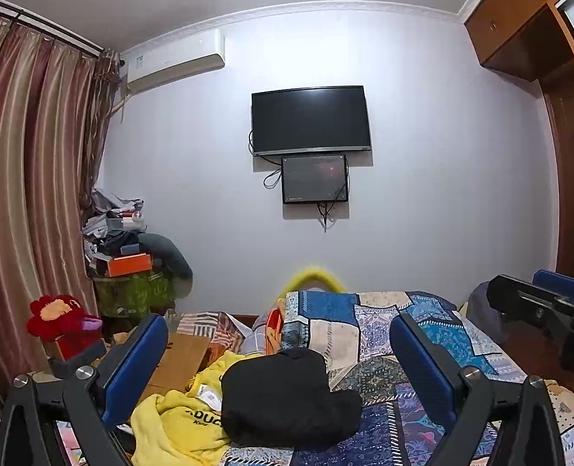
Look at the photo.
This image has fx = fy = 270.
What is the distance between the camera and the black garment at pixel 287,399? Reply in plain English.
Along the camera's viewing axis, the black garment at pixel 287,399 is 43.7 centimetres out.
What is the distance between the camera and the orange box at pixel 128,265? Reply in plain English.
Along the camera's viewing axis, the orange box at pixel 128,265 is 134.3 centimetres out.
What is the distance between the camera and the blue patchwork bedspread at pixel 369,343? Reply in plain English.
Along the camera's viewing axis, the blue patchwork bedspread at pixel 369,343 is 75.9 centimetres out.
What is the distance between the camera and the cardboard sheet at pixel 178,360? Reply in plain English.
Along the camera's viewing axis, the cardboard sheet at pixel 178,360 is 74.8 centimetres out.
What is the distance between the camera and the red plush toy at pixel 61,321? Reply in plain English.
Along the camera's viewing axis, the red plush toy at pixel 61,321 is 71.8 centimetres out.
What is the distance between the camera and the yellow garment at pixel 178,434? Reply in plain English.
Along the camera's viewing axis, the yellow garment at pixel 178,434 is 36.6 centimetres out.
